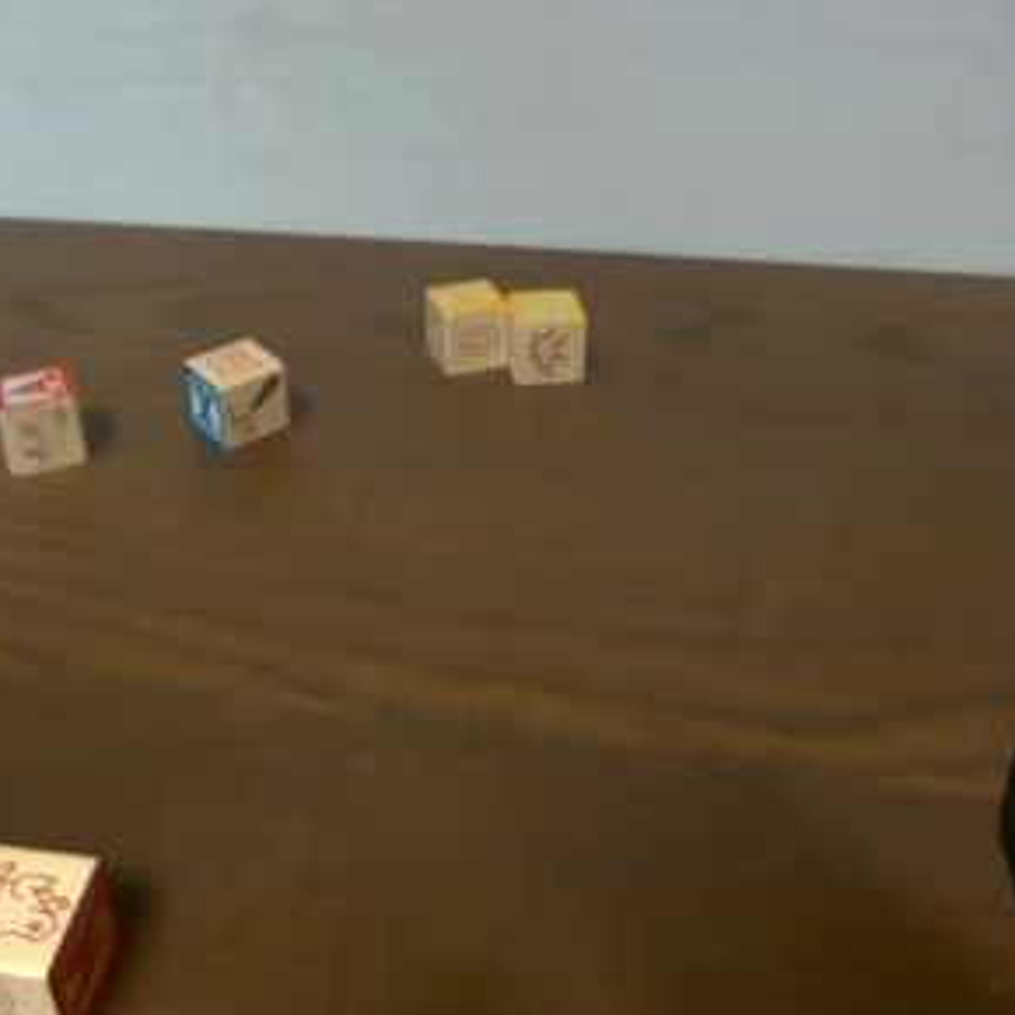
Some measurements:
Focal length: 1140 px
Would a small pan to the right move the blue-faced cube seen at (239, 383) closer to the edge of the picture? -> Yes
Would taping a card over the right half of the image leave the blue-faced cube seen at (239, 383) mostly uncovered? -> Yes
